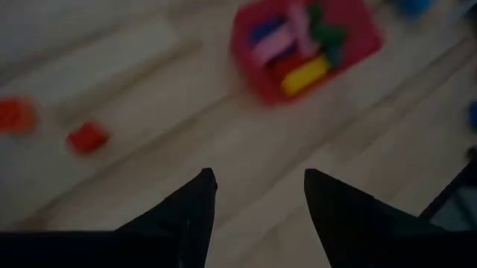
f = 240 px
Passing an item from the spot of the red block at [88, 138] to the spot of the yellow block at [310, 71], which image direction does it move: left or right? right
Is there more horizontal room between the red block at [88, 138] and the right edge of the photo than between it and the left edge? yes
If the gripper's lateral error is its position minus the orange block at [17, 110]'s, with leftward positive in the camera view, is that error negative or positive? negative
If this photo were rotated a quarter turn clockwise, would the yellow block at [310, 71] end up below or above the orange block at [17, 110]? below
